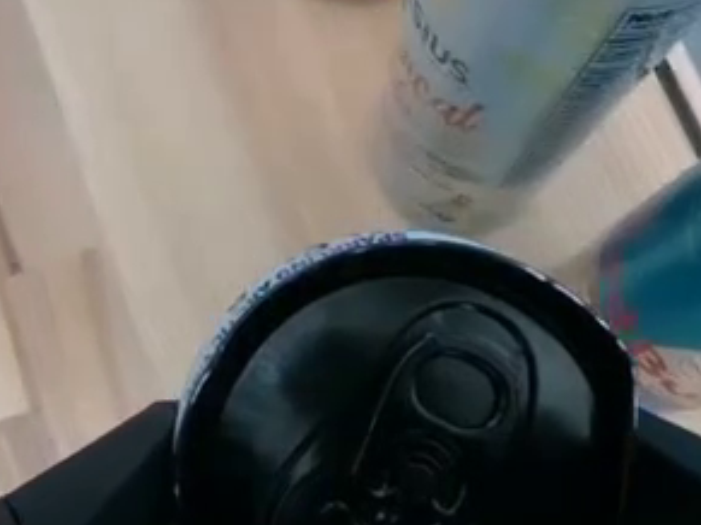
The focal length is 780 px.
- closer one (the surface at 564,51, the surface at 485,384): the surface at 485,384
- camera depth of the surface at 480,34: 14.6 cm
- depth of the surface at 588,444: 9.2 cm
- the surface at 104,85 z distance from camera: 26.5 cm
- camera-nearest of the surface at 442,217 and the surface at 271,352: the surface at 271,352
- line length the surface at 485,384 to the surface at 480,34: 7.9 cm
